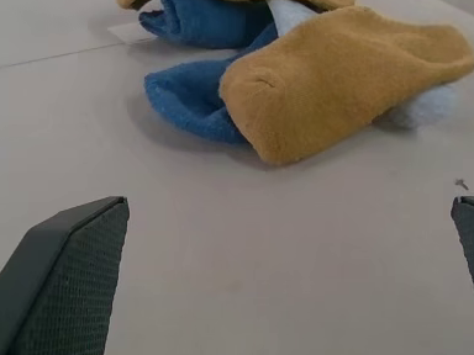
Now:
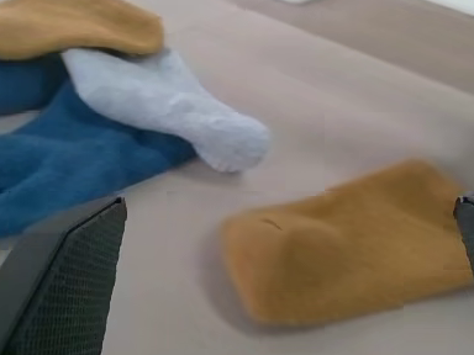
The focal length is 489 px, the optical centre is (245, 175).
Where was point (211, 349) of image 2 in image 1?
[398, 261]
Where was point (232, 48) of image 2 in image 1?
hidden
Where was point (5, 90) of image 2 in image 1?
[217, 27]
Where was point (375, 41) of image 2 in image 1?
out of view
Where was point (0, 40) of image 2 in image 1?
out of view
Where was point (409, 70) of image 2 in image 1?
out of view
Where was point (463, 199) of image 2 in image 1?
on the gripper
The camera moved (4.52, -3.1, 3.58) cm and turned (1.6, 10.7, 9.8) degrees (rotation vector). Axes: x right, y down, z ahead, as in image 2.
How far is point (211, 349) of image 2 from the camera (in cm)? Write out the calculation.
In image 1: (398, 261)
Lens distortion: small
Corrected for the turn = (398, 261) rotated by (-1.6, -10.7, -9.8) degrees = (316, 252)
Shift in x = 316 - 211 = 105 px
Pixels from centre = 316 - 245 = 71 px
Depth = (focal length · move right - pixels from centre · move ahead) / shift = (489 · 4.52 - 71 · 3.58) / 105 = (2210.28 - 254.18) / 105 = 1956.1 / 105 = 18.6 cm
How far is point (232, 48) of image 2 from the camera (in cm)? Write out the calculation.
In image 1: hidden, so can't triangulate
Depth by eye ≈ 42.1 cm
